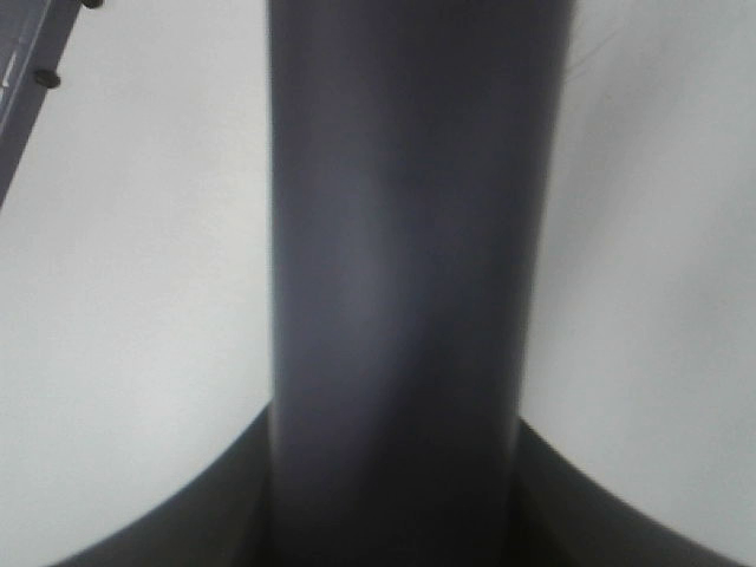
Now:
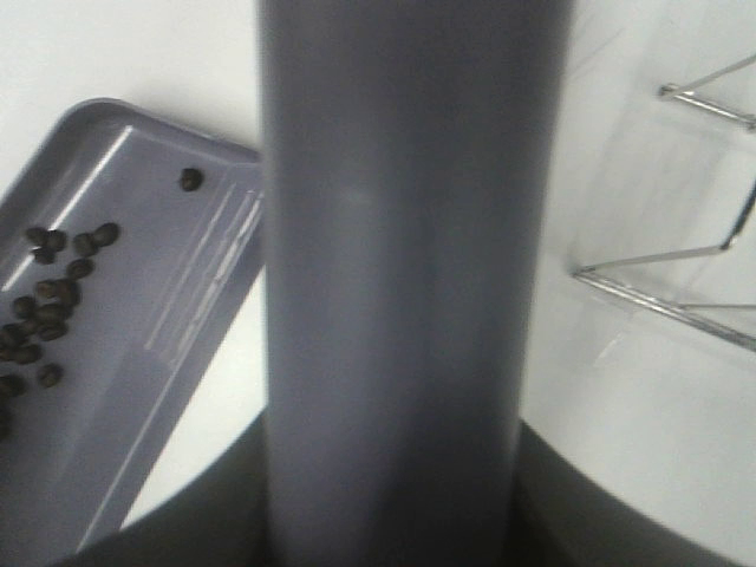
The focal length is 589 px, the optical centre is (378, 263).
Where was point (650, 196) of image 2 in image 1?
out of view
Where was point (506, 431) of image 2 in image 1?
on the gripper
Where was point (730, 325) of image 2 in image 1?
out of view
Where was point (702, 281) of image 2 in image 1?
out of view
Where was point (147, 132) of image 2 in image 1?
out of view
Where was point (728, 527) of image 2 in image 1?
[613, 80]
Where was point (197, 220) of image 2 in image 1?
out of view
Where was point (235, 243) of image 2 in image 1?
out of view
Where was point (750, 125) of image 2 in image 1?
out of view
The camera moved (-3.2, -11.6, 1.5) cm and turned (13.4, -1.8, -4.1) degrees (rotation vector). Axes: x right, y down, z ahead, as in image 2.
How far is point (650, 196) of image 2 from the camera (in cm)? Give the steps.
Same point in image 1: out of view, so can't triangulate
Depth ~ 24.0 cm
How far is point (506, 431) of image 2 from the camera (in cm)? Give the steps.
Same point in image 1: it moves with the camera, so can't triangulate
Depth ~ 9.2 cm
